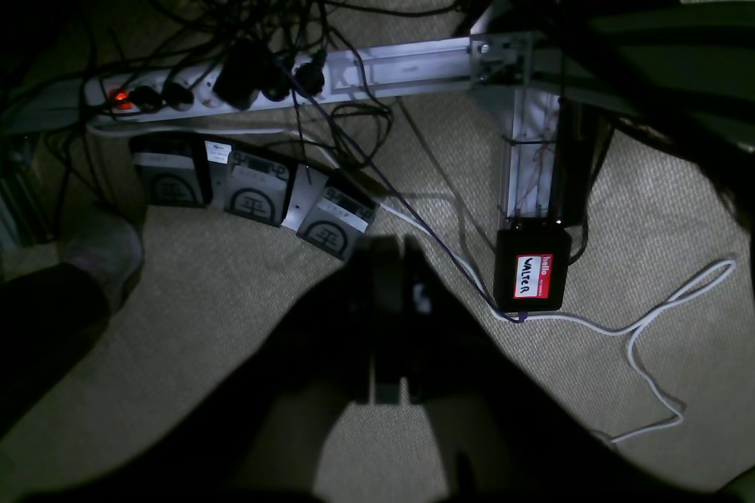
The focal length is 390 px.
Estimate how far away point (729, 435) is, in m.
0.837
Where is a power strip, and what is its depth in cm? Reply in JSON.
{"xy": [201, 94], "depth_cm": 45.8}
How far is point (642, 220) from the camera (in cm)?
62.6
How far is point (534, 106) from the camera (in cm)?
47.0
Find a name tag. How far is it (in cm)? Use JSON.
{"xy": [532, 277], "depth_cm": 56.1}
